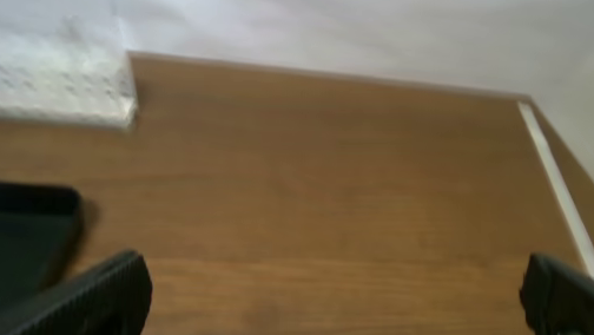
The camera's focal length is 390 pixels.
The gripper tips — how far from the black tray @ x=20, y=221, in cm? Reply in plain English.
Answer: That's about 42.8 cm.
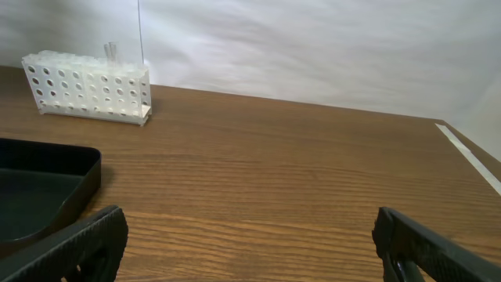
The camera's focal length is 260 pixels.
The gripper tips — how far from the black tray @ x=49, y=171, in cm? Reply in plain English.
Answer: That's about 34.4 cm.
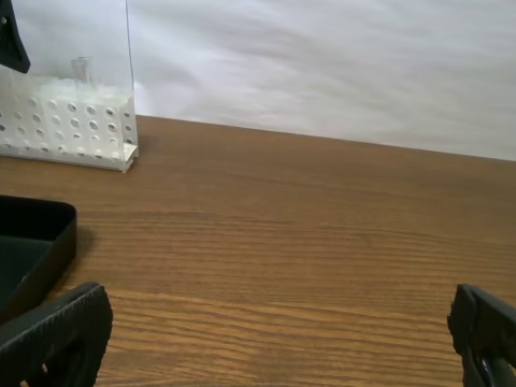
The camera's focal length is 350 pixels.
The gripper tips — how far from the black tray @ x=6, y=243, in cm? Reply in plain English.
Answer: That's about 33.6 cm.
